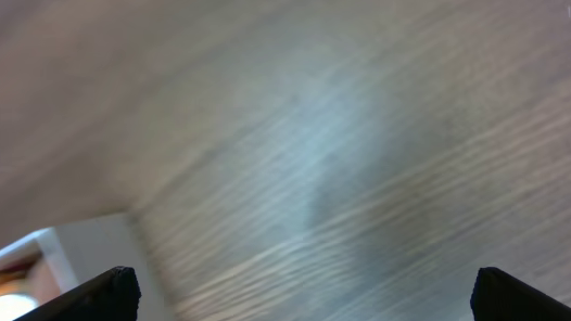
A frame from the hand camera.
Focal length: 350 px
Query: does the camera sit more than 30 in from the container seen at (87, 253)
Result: No
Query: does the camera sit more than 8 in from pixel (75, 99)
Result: Yes
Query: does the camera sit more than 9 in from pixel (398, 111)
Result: Yes
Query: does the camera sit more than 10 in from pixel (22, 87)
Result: Yes
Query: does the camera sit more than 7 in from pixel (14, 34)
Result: Yes
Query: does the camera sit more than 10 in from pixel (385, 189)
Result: Yes
